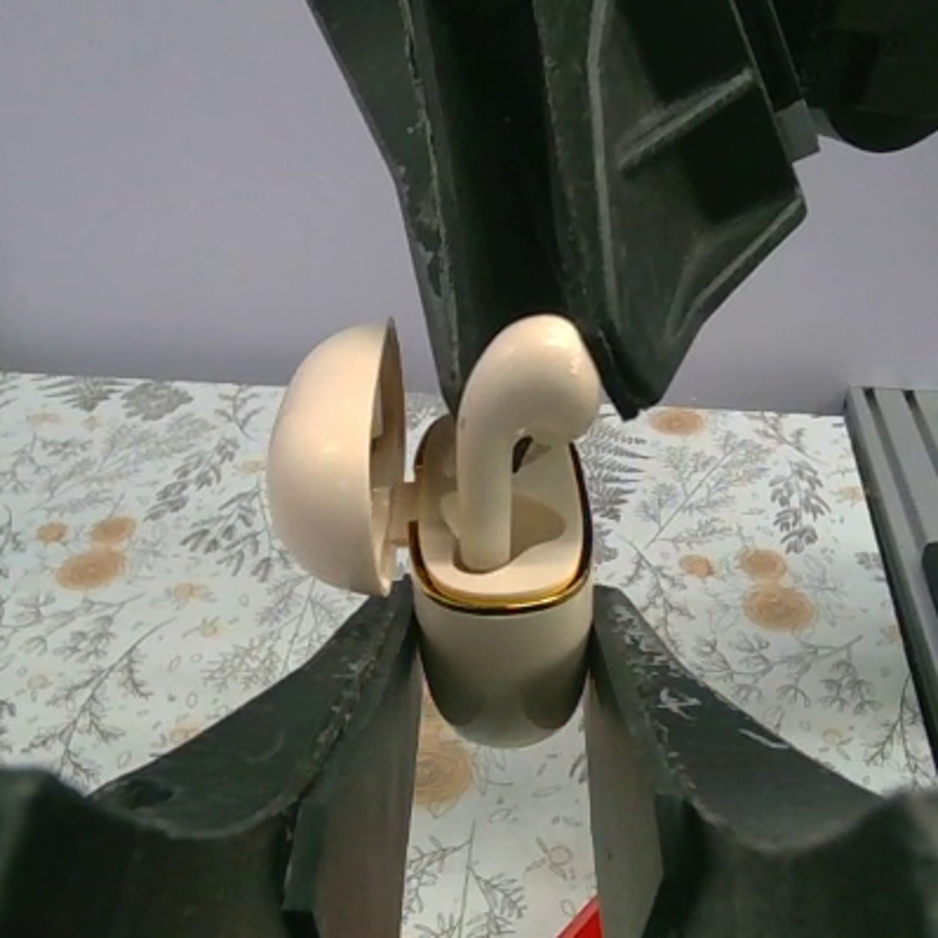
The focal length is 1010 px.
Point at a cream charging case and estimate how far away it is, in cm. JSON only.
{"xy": [506, 619], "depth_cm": 11.7}
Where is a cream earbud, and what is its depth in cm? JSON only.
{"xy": [534, 384], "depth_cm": 10.8}
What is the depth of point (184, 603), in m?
0.577
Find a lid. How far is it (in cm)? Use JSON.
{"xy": [339, 424], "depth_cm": 11.4}
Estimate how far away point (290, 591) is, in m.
0.586
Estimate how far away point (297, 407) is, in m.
0.117
